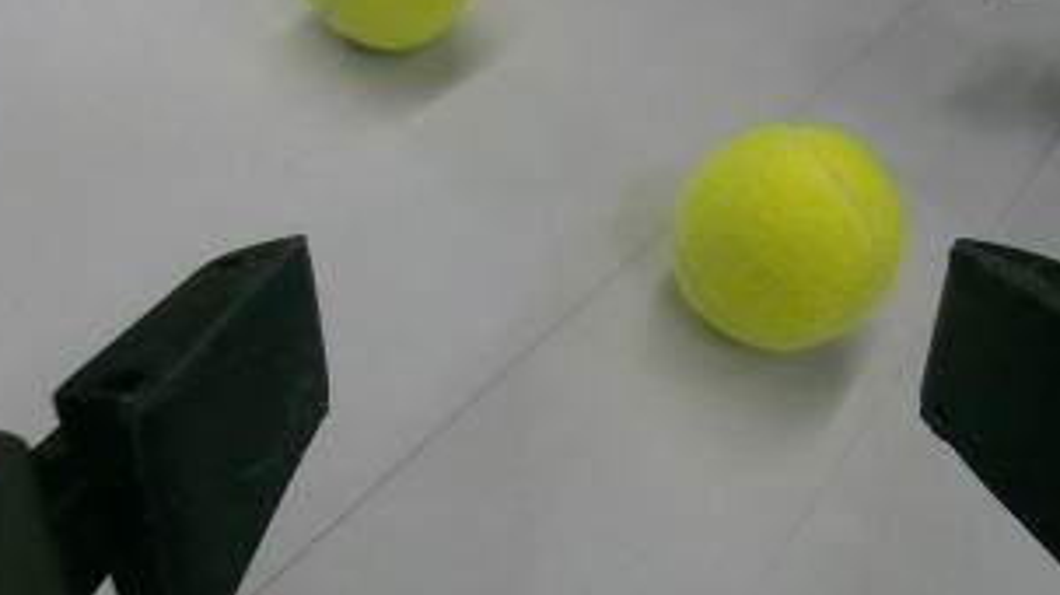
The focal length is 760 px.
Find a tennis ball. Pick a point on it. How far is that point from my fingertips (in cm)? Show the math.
Where the fingertips would meet: pixel (610, 313), depth ~ 10.8 cm
Tennis ball: pixel (785, 211), depth ~ 19.9 cm
Forward = object depth - fingertip depth = 19.9 - 10.8 = 9.1 cm
Right of the fingertips ~ 5.0 cm
Down from the fingertips ~ -3.1 cm
Total distance = sqrt(forward**2 + right**2 + down**2) = sqrt(9.1**2 + 5.0**2 + (-3.1)**2) = 10.8 cm
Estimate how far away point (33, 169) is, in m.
0.229
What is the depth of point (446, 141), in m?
0.268
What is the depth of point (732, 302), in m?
0.213
